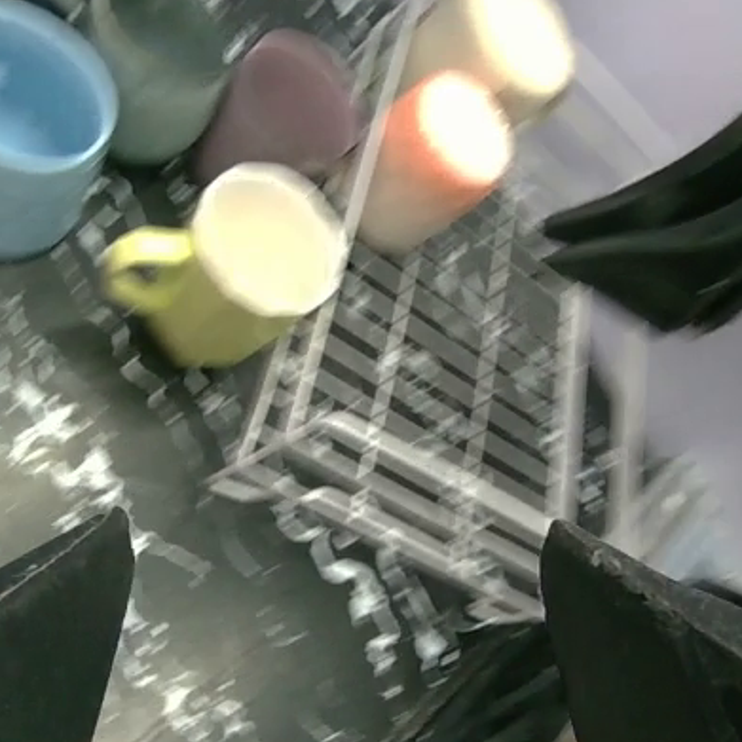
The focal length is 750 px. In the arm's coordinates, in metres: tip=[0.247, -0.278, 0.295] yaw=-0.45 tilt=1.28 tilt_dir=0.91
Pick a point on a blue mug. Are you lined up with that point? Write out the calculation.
Blue mug: at (2, 116)
Spot straight below the gripper: (12, 634)
Gap right in the picture ≈ -0.053 m
Gap up in the picture ≈ 0.264 m
Picture right, in the arm's axes = (cos(yaw), sin(yaw)) = (cos(-0.45), sin(-0.45)) = (0.900, -0.435)
Picture up, in the arm's axes = (-sin(yaw), cos(yaw)) = (0.435, 0.900)
Move = gap right × picture right + gap up × picture up = -0.053 × (0.900, -0.435) + 0.264 × (0.435, 0.900) = (0.067, 0.261) m
Goal = tip + move = (0.247, -0.278) + (0.067, 0.261) = (0.314, -0.017) m
Length of the move = √(0.067² + 0.261²) = 0.269 m
Lined up (within 0.02 m)? 0.269 ≥ 0.02, so no
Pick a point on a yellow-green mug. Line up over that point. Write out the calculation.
Yellow-green mug: at (222, 283)
Spot straight below the gripper: (12, 634)
Gap right in the picture ≈ 0.051 m
Gap up in the picture ≈ 0.161 m
Picture right, in the arm's axes = (cos(yaw), sin(yaw)) = (cos(-0.45), sin(-0.45)) = (0.900, -0.435)
Picture up, in the arm's axes = (-sin(yaw), cos(yaw)) = (0.435, 0.900)
Move = gap right × picture right + gap up × picture up = 0.051 × (0.900, -0.435) + 0.161 × (0.435, 0.900) = (0.116, 0.123) m
Goal = tip + move = (0.247, -0.278) + (0.116, 0.123) = (0.363, -0.155) m
Length of the move = √(0.116² + 0.123²) = 0.169 m
Lined up to begin with (within 0.02 m)? 0.169 ≥ 0.02, so no
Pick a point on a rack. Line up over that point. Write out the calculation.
Rack: at (416, 414)
Spot straight below the gripper: (12, 634)
Gap right in the picture ≈ 0.265 m
Gap up in the picture ≈ 0.177 m
Picture right, in the arm's axes = (cos(yaw), sin(yaw)) = (cos(-0.45), sin(-0.45)) = (0.900, -0.435)
Picture up, in the arm's axes = (-sin(yaw), cos(yaw)) = (0.435, 0.900)
Move = gap right × picture right + gap up × picture up = 0.265 × (0.900, -0.435) + 0.177 × (0.435, 0.900) = (0.315, 0.044) m
Goal = tip + move = (0.247, -0.278) + (0.315, 0.044) = (0.562, -0.234) m
Length of the move = √(0.315² + 0.044²) = 0.318 m
Lined up to begin with (within 0.02 m)? 0.318 ≥ 0.02, so no
